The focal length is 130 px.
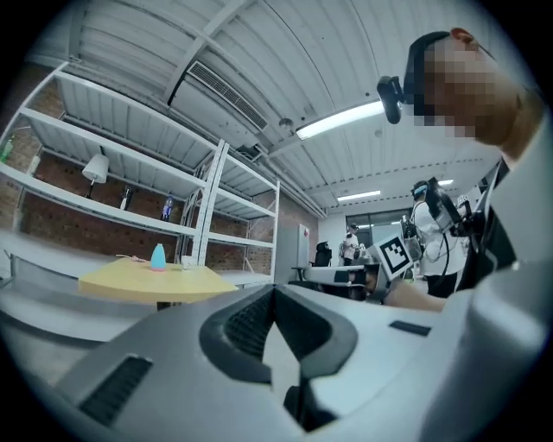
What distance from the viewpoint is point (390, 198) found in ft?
12.39

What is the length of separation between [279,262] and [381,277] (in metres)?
2.50

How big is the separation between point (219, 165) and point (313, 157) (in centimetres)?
204.4

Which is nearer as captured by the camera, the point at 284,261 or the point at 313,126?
the point at 313,126

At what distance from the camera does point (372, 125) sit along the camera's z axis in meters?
1.54

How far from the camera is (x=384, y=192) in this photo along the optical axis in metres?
3.42

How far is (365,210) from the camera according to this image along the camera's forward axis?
4.26 meters

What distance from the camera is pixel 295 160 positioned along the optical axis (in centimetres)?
264.7

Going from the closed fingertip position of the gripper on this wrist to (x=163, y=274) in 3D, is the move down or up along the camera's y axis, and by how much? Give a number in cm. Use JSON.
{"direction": "down", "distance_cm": 20.5}

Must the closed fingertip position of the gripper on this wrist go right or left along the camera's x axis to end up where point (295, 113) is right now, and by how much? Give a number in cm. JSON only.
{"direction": "right", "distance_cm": 28.4}

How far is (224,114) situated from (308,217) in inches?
147.88

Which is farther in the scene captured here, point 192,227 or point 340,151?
point 340,151

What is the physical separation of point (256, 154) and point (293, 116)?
0.92 meters

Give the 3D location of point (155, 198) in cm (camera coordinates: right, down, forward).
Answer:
(-133.6, -24.4, 112.5)

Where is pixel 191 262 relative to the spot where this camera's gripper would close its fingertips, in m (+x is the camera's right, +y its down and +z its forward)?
(-0.516, 0.198, 0.574)

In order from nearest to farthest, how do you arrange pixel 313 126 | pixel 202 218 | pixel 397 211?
pixel 202 218, pixel 313 126, pixel 397 211

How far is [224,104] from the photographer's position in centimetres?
128.0

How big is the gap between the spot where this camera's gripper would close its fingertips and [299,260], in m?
2.39

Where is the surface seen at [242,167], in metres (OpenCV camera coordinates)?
(-0.385, -0.605, 1.396)

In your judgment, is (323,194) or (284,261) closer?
(284,261)

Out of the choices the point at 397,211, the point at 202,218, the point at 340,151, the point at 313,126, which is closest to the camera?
the point at 202,218

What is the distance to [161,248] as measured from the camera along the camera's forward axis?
553 millimetres

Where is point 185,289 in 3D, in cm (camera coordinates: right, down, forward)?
(-32.2, 24.4, 37.7)

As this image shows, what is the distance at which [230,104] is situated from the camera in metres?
1.29

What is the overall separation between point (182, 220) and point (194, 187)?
481mm

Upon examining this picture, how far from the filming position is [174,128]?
80.7 cm

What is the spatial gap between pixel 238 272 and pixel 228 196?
1.03 m
